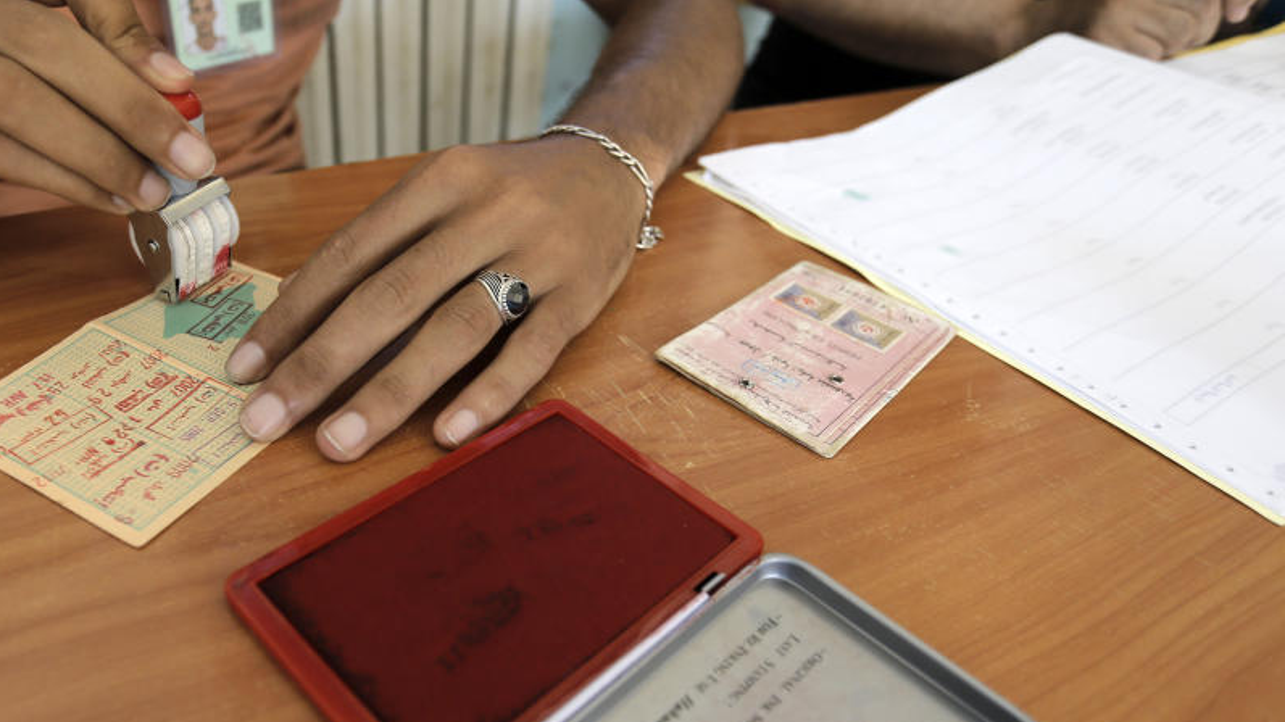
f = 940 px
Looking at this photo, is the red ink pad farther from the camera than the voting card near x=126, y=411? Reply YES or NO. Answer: NO
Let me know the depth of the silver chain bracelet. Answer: Maybe 37.9 centimeters.
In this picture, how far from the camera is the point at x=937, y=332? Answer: The depth is 33.5 centimeters.
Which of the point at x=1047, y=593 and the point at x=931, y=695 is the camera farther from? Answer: The point at x=1047, y=593 is the more distant one.
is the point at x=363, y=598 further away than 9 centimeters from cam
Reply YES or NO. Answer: YES
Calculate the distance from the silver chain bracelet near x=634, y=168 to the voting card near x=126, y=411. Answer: About 21.6 centimeters apart.
